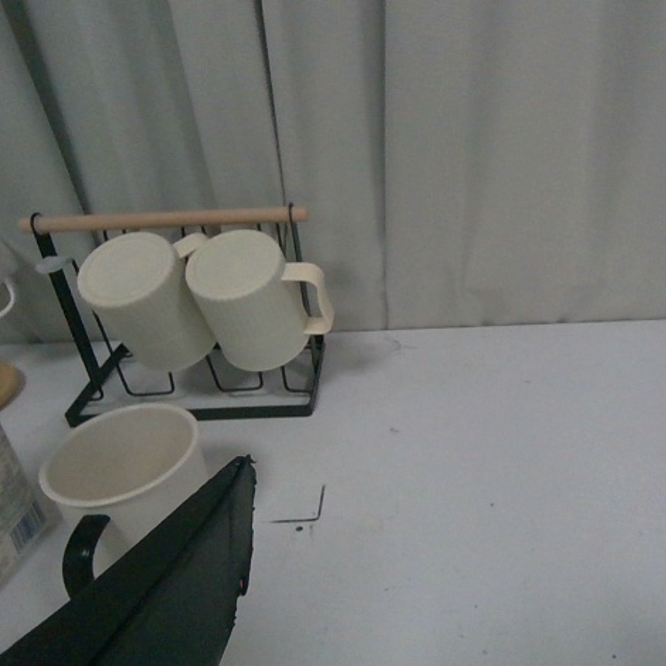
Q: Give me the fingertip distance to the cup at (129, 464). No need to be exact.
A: About 15 in
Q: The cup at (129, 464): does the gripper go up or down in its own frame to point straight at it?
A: Down
